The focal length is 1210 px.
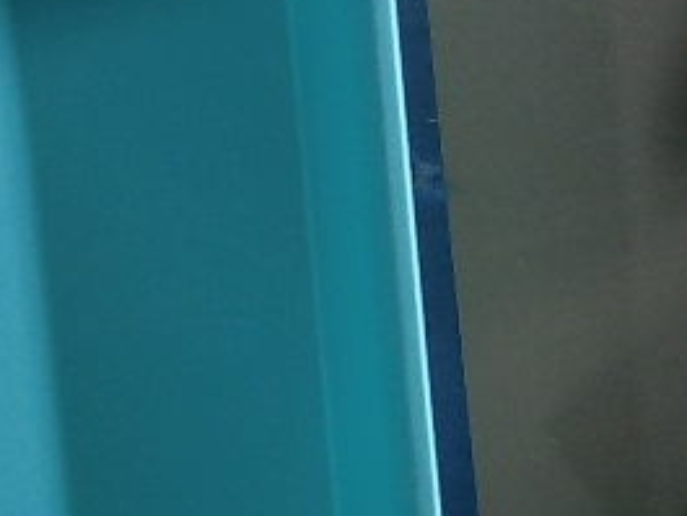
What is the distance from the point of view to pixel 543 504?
1.104 feet

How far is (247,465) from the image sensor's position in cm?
32.6

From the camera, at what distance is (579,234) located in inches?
13.04

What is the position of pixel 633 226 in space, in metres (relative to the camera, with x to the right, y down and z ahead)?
(0.076, -0.008, 0.333)

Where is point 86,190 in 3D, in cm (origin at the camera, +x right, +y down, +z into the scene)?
(-6.8, -1.8, 31.5)

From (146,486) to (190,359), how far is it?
3.7 cm

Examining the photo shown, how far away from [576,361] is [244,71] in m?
0.118

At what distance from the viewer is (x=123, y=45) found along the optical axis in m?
0.313

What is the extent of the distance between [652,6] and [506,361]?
0.100 metres

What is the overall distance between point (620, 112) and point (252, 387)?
12.1 cm

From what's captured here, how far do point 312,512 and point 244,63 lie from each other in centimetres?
12.2

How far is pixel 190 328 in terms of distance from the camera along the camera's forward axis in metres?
0.321

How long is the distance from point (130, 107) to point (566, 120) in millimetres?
115

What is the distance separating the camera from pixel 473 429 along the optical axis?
332 millimetres

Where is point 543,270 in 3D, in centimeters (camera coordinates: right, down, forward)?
(5.2, 0.3, 33.1)

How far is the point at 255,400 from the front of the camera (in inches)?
12.77

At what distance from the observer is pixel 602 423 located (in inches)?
13.24

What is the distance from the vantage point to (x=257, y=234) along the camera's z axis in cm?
32.1
